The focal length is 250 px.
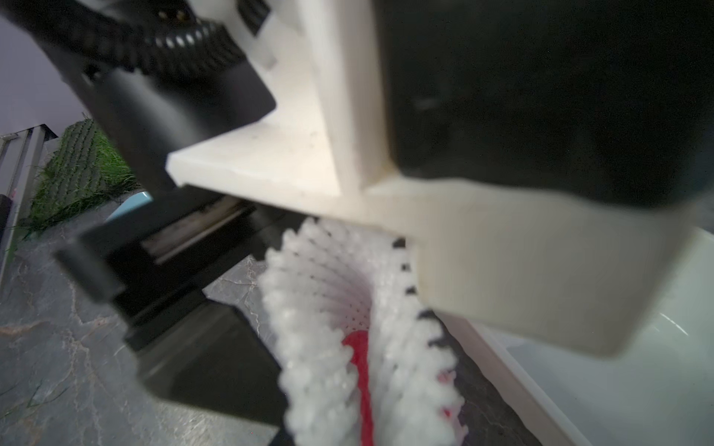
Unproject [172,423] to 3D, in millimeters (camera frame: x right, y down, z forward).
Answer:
(-128, 132, 172)

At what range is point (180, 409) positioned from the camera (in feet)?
0.576

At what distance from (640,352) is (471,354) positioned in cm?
13.1

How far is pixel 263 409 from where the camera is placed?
7.7 cm

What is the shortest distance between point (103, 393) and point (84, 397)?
0.044ft

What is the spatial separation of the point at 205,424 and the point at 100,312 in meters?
0.263

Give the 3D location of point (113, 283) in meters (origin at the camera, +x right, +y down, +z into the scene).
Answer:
(-0.053, 0.014, 0.054)

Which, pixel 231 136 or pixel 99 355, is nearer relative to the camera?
pixel 231 136

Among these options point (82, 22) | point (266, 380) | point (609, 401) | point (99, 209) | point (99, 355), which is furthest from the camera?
point (99, 209)

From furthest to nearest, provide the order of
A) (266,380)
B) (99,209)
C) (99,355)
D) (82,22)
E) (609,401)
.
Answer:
(99,209), (99,355), (609,401), (266,380), (82,22)

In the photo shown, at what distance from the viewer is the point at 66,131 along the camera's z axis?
43.0 centimetres

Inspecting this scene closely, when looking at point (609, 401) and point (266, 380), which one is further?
point (609, 401)

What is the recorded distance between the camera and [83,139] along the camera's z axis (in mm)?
396

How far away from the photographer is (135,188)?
331 millimetres

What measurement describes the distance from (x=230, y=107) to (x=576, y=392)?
243mm

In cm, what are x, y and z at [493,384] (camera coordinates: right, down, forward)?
(7.7, 9.0, 14.4)

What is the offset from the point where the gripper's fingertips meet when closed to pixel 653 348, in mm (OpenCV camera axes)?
(207, 37, 81)

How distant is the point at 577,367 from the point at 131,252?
0.250m

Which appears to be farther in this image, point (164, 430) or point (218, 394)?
point (164, 430)

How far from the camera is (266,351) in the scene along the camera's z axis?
0.070 meters

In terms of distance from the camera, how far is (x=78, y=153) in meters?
0.372

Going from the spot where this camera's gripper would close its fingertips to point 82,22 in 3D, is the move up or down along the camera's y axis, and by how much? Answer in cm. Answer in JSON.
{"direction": "up", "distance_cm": 8.9}

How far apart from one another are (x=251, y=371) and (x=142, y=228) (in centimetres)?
4.3

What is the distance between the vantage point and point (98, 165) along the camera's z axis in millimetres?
349

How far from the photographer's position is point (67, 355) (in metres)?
0.206

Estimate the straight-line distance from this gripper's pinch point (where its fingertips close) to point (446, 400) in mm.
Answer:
47

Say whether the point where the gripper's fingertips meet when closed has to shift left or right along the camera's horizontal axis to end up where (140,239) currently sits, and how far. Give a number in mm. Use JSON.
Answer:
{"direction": "left", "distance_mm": 48}
